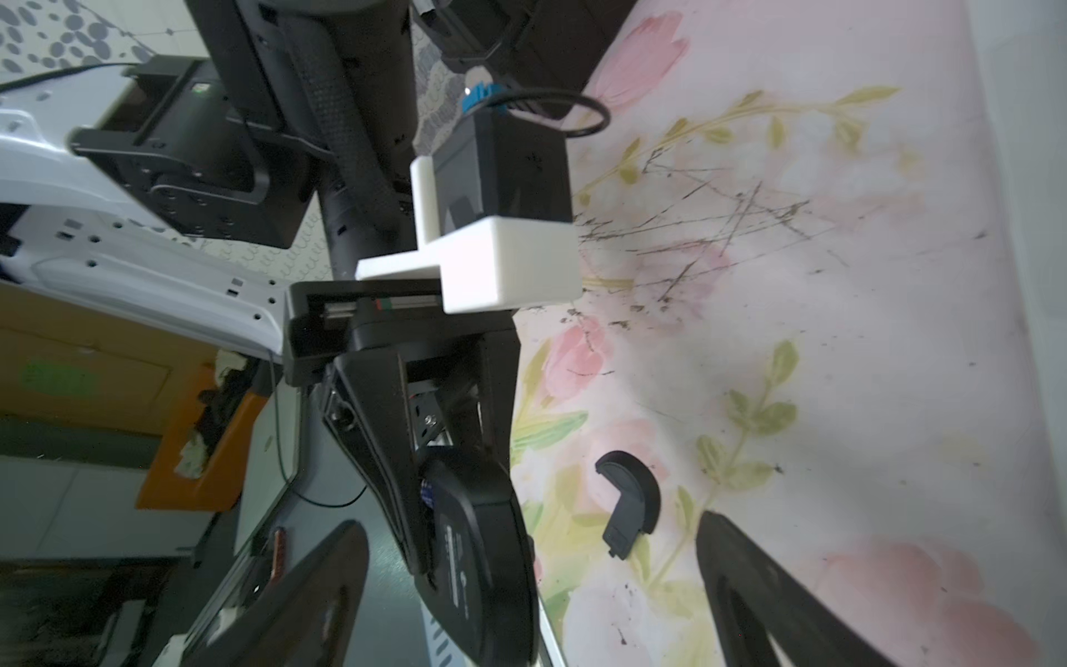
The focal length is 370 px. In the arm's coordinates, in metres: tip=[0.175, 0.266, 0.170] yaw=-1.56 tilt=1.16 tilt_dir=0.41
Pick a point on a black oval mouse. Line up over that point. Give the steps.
Black oval mouse: pixel (479, 554)
Going straight down, the gripper lands at: (730, 556)
Error right in the image ≈ -0.019 m
Error up in the image ≈ -0.003 m
Image right, in the arm's axes = (cos(yaw), sin(yaw)) = (cos(-1.56), sin(-1.56)) = (0.011, -1.000)
Image up, in the arm's axes = (-sin(yaw), cos(yaw)) = (1.000, 0.011)
Move = error right × image right + error up × image up = -0.019 × (0.011, -1.000) + (-0.003) × (1.000, 0.011) = (-0.003, 0.019) m
New position = tip + move = (0.175, 0.266) + (-0.003, 0.019) = (0.172, 0.285) m
Length of the move = √((-0.003)² + 0.019²) = 0.019 m
Lined up before moving (within 0.02 m)? 0.019 < 0.02, so yes
